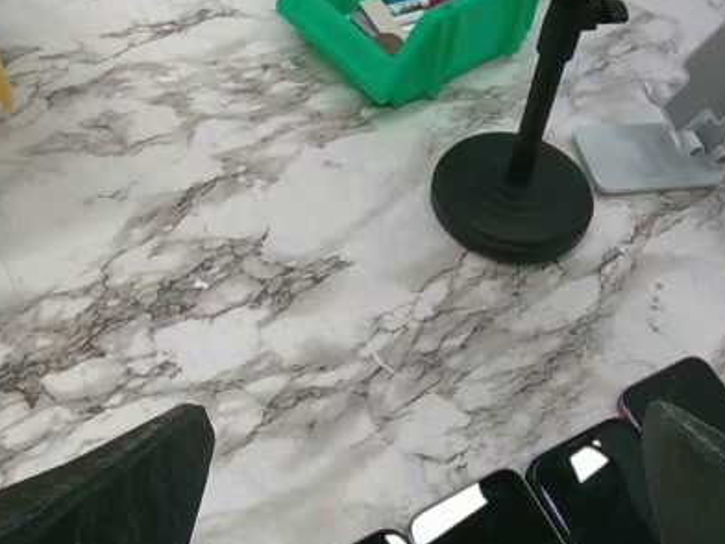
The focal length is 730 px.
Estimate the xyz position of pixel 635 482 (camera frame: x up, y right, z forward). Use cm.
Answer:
(-11.6, 15.1, 38.0)

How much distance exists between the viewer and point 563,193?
493mm

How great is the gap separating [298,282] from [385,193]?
94 millimetres

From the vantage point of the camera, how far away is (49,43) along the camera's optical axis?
0.557 meters

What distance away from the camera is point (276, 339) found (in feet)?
1.410

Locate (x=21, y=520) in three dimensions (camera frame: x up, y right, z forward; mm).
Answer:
(-30, -41, 91)

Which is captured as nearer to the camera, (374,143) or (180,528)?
(180,528)

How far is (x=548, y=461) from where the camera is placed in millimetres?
385

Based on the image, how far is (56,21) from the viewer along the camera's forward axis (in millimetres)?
573

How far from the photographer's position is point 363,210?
49.2cm

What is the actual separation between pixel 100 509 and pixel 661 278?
1.460 ft

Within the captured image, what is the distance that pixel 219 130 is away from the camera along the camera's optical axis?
52.3 centimetres

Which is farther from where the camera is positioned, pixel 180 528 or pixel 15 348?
pixel 15 348

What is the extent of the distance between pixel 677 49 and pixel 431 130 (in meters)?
0.264

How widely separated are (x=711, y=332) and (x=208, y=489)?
0.328m

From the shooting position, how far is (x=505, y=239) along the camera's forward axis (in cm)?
46.7

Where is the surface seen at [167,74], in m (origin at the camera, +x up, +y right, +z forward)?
(0.139, -0.137, 0.550)

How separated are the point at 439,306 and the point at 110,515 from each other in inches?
13.88

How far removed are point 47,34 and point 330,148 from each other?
22.2cm

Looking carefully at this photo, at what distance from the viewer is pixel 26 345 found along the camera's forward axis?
0.417m

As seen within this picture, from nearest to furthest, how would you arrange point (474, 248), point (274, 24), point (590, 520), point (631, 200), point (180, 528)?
point (180, 528)
point (590, 520)
point (474, 248)
point (631, 200)
point (274, 24)

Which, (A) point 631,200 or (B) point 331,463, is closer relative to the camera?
(B) point 331,463

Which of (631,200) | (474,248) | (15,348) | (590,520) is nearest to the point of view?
(590,520)
